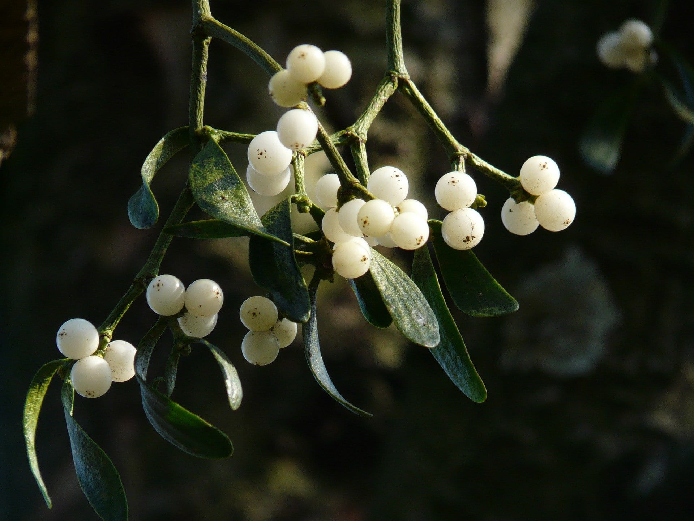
Which sits in front relative to the camera, pixel (298, 72) or the green leaf near (447, 332)?
=> Pixel (298, 72)
Work out how far the white berry near (269, 154) is from the camera's viewpoint. A rough figure will do.
=> 19 centimeters
Please tell me the depth of pixel (448, 350) as seen from the camera. A rough figure will do.
=> 21 centimeters
For this image, is pixel (189, 295) less than 40 centimeters away from the camera?
=> Yep
